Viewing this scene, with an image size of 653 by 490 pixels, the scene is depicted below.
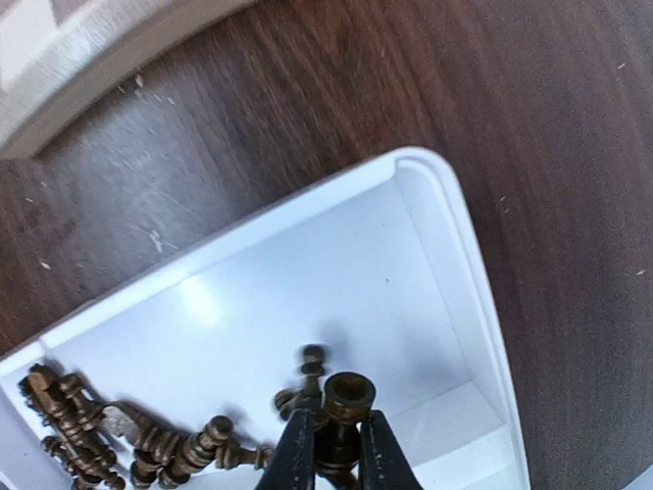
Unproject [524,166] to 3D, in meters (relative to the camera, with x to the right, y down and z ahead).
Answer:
(0.076, -0.030, 0.120)

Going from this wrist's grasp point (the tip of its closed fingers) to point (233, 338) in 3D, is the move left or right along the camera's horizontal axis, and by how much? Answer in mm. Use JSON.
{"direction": "left", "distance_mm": 39}

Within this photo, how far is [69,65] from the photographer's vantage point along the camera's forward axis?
0.08 m

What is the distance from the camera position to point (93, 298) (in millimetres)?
124

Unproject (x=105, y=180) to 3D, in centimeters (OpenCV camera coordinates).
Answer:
(-8.8, -2.4, 11.4)

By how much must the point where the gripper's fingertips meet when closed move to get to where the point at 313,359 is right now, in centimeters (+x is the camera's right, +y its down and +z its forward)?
(-0.8, -1.0, 3.5)

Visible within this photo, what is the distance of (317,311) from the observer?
0.409 ft

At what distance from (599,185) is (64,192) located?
23.3cm

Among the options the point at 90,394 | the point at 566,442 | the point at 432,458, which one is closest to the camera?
the point at 432,458

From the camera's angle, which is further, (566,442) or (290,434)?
(566,442)

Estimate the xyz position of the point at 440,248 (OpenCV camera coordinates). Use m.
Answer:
(0.032, 0.002, 0.100)

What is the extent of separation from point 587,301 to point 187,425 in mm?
198

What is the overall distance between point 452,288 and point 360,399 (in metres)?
0.05

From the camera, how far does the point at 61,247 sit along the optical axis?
0.12m

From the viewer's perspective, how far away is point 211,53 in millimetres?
107

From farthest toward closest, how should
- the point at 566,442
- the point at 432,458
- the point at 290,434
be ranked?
the point at 566,442
the point at 432,458
the point at 290,434

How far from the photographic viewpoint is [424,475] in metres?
0.15

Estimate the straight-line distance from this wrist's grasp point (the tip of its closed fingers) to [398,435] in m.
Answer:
0.05

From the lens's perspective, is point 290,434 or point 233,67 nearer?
point 290,434

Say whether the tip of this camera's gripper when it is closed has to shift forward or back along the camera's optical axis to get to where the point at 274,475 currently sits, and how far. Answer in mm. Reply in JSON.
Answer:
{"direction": "back", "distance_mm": 32}

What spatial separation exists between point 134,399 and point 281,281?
94mm

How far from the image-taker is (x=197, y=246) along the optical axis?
0.12 m

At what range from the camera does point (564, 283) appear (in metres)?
0.13

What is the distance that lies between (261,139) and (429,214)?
0.06 m

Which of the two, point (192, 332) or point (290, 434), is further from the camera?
point (192, 332)

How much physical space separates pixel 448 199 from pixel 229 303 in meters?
0.09

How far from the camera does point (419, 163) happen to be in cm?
8.0
